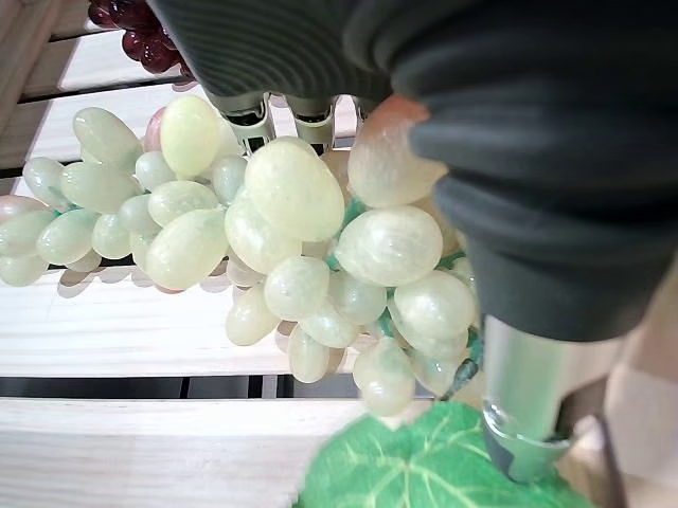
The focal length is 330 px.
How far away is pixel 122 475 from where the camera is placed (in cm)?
15.6

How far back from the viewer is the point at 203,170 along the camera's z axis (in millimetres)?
131

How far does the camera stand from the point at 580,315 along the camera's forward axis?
0.060 metres

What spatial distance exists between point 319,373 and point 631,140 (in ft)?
0.394

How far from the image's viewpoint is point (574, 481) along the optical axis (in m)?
0.117

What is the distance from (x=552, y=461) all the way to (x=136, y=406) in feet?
0.586

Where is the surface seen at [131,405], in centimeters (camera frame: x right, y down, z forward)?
(-10.6, 6.6, 16.7)

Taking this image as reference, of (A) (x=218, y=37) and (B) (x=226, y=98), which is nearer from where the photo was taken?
(A) (x=218, y=37)

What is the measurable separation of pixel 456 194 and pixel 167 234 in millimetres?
97

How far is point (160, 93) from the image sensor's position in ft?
0.802

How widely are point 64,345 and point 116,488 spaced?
0.279 feet

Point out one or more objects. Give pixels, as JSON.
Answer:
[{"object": "green leaf", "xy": [424, 466]}, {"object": "pale wooden shelf", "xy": [128, 329]}]

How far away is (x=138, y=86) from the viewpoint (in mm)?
256

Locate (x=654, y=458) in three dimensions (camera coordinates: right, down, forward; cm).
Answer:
(11.1, 6.6, 11.6)

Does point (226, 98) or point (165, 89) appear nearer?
point (226, 98)

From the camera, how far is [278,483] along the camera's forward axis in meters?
0.145

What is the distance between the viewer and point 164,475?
153 mm

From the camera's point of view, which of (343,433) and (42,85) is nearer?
(343,433)
